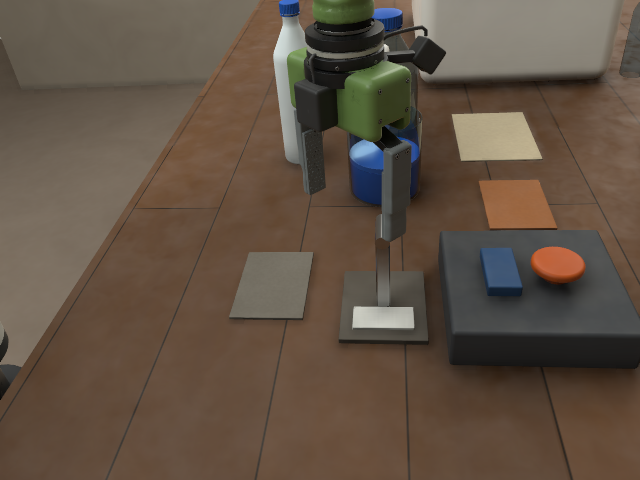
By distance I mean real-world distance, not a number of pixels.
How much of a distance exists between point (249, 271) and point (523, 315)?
0.35 m

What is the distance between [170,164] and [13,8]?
2.87 meters

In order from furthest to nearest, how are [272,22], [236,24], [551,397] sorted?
[236,24] > [272,22] > [551,397]

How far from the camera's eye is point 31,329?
181.0 centimetres

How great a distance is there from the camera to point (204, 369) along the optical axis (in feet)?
2.10

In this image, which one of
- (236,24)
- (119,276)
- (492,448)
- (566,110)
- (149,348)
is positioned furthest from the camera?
(236,24)

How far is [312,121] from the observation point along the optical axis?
1.565 feet

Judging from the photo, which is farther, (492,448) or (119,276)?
(119,276)

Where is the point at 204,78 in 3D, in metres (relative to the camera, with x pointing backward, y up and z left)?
(-3.376, 0.938, 0.670)

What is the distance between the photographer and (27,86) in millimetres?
3513

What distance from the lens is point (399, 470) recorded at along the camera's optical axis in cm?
52.7

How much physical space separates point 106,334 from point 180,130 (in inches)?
21.80

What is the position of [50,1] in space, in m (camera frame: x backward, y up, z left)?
(-3.192, 1.309, 1.479)

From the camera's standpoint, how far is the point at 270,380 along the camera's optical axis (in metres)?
0.62

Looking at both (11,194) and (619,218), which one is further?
(11,194)

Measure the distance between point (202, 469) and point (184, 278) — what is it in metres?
0.29

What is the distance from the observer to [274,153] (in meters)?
1.04

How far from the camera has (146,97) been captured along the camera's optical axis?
328.2 centimetres

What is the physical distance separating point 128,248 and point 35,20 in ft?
9.95

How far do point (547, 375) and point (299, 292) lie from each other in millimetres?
298

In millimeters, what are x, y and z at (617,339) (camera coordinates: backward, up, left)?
(-573, -98, -293)

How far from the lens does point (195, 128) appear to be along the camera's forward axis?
1145 millimetres

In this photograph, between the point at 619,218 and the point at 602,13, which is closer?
the point at 619,218
